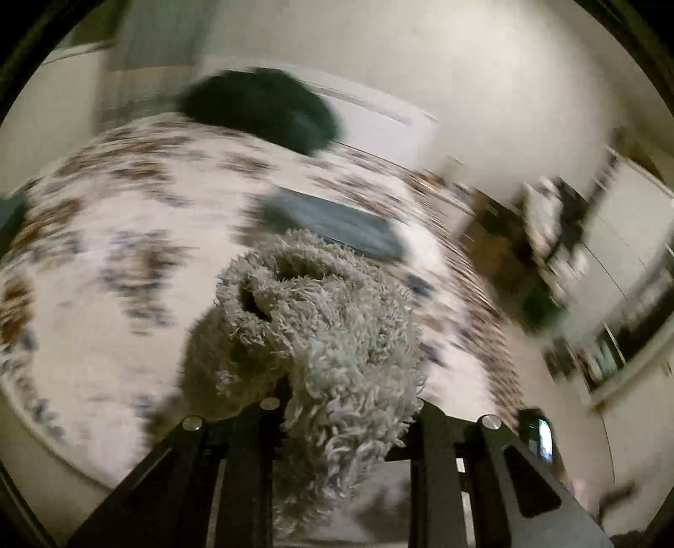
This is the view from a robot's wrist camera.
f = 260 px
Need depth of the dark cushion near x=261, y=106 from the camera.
The camera is 101.3cm from the dark cushion near x=261, y=106.
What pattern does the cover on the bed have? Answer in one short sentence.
It has brown and blue-grey flowers on a pale background.
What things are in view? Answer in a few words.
Bed, dark cushion, curtain, shaggy grey cloth, gripper, white cabinet
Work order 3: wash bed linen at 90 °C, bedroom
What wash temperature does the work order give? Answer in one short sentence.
The work order gives a wash temperature of 90 °C.
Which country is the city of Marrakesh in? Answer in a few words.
Marrakesh is in Morocco
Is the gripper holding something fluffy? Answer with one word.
Yes
